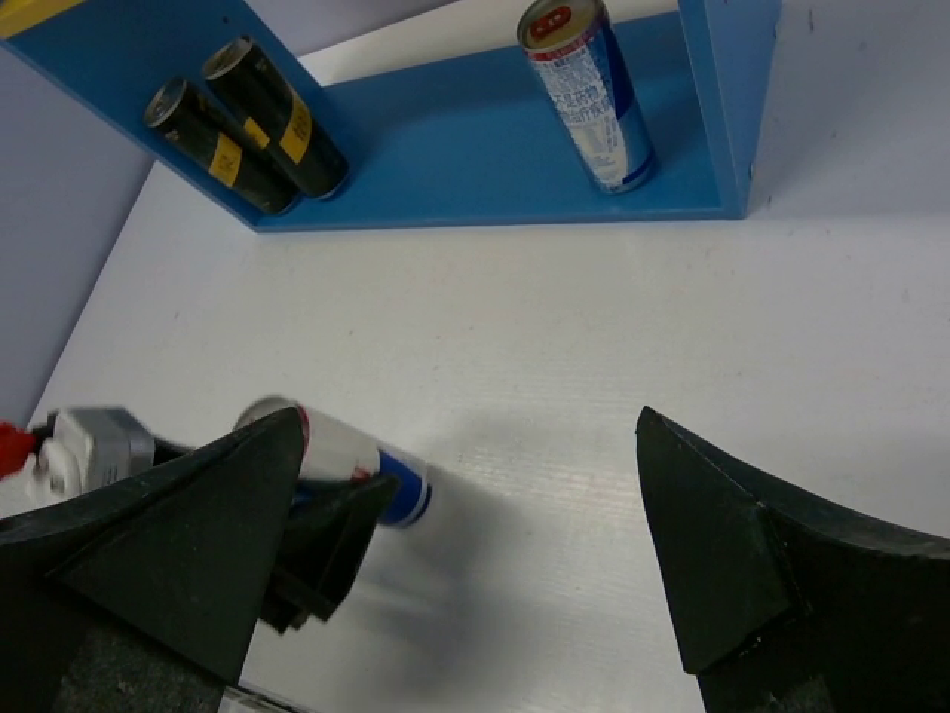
* **the dark can @ column 242, row 75 z-depth:** 0.479 m
* **the dark can @ column 242, row 75 width across:** 0.055 m
* **the silver can @ column 566, row 36 camera depth:** 0.320 m
* **the silver can @ column 566, row 36 distance from the dark can @ column 242, row 75:** 0.299 m
